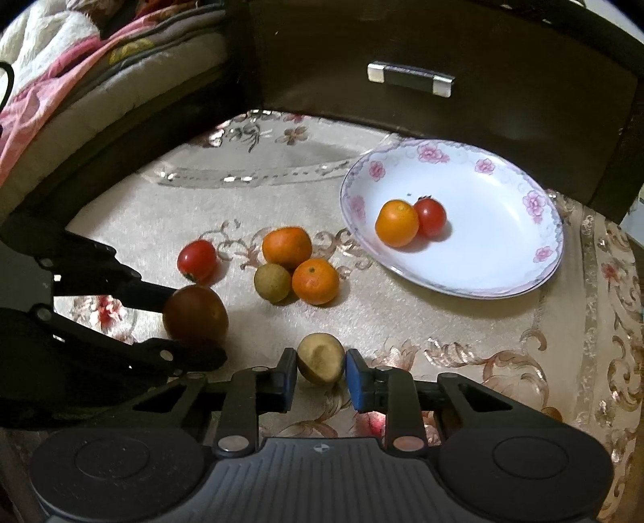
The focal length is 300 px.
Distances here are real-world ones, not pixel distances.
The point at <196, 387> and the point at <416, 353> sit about 134 millimeters from each other.
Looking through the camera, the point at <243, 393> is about 79 millimeters away.
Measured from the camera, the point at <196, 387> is 80 millimeters away.
